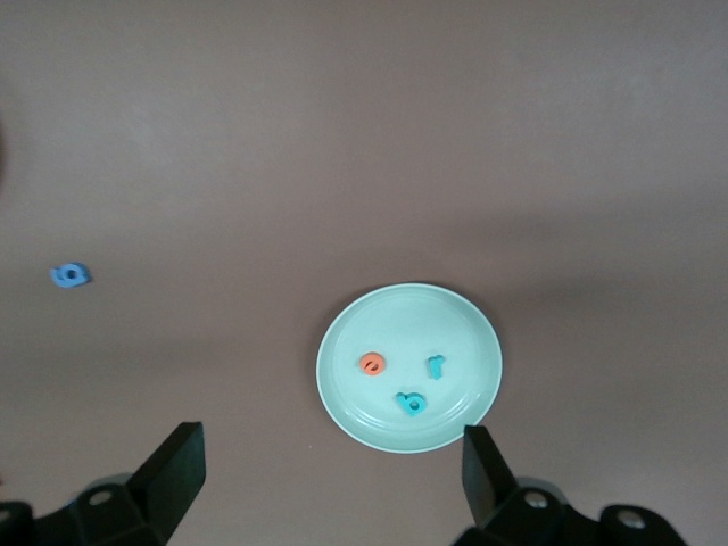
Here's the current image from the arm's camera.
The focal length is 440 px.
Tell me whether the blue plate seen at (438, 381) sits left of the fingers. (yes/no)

No

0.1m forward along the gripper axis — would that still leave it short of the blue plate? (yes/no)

Yes

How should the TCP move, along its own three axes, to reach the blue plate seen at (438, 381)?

Right 0.094m, down 0.097m, forward 0.319m

